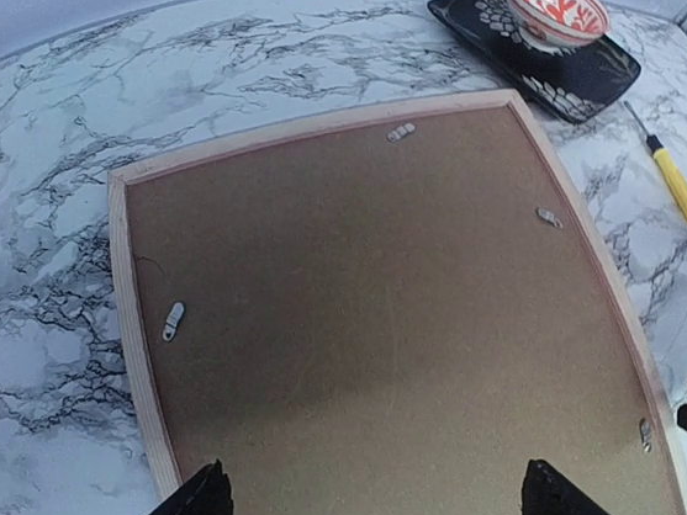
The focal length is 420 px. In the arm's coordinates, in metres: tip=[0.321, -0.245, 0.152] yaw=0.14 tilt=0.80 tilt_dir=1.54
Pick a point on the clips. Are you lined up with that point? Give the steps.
Clips: pixel (173, 320)
Spot straight below the gripper: (337, 451)
Error right in the picture ≈ -0.101 m
Error up in the picture ≈ 0.073 m
Picture right, in the arm's axes = (cos(yaw), sin(yaw)) = (cos(0.14), sin(0.14)) = (0.990, 0.140)
Picture up, in the arm's axes = (-sin(yaw), cos(yaw)) = (-0.140, 0.990)
Move = error right × picture right + error up × picture up = -0.101 × (0.990, 0.140) + 0.073 × (-0.140, 0.990) = (-0.110, 0.058) m
New position = tip + move = (0.321, -0.245) + (-0.110, 0.058) = (0.211, -0.187) m
Distance to move = √((-0.110)² + 0.058²) = 0.124 m
Lined up (within 0.02 m)? 0.124 ≥ 0.02, so no
